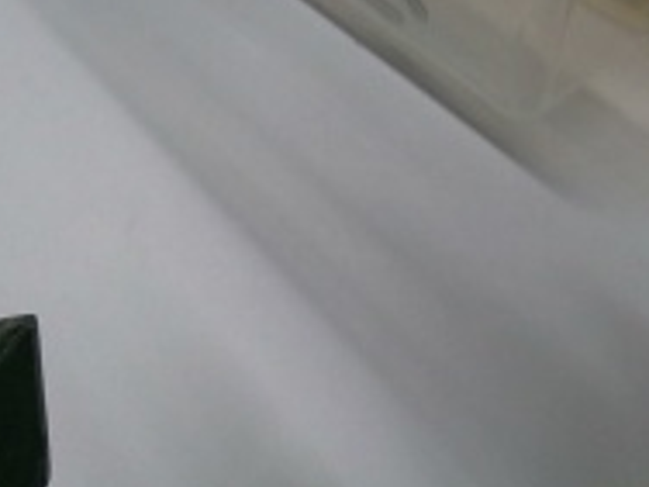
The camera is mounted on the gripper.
For the point at x=588, y=115 and the point at x=433, y=360, how much farther from the camera is the first? Round it.

4 centimeters.

For the point at x=560, y=236 and the point at x=274, y=471, how much farther from the camera is the first? Round it.

3 centimeters.

For the point at x=188, y=181 and the point at x=98, y=398, how much farther from the camera is the first? Round it.

3 centimeters.

How far is the point at x=184, y=367 from me, looking through this camera? Round it.

16 centimeters.

Based on this photo, what's the distance between the point at x=560, y=236 and the point at x=184, y=367? Round it.

9 centimeters.

